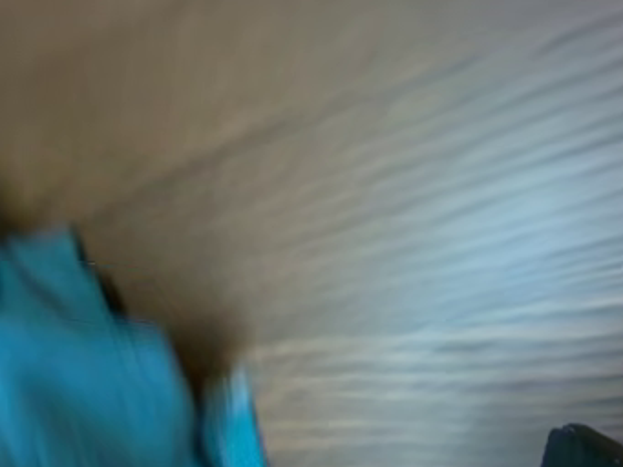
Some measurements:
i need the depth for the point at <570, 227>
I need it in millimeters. roughly 260 mm
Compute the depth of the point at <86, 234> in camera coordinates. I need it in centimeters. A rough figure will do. roughly 36 cm
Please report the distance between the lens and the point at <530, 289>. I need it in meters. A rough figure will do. roughly 0.26 m
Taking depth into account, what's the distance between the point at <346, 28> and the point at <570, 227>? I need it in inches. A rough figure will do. roughly 6 in
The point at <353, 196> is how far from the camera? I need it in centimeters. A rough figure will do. roughly 30 cm
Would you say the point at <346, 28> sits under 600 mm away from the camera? yes
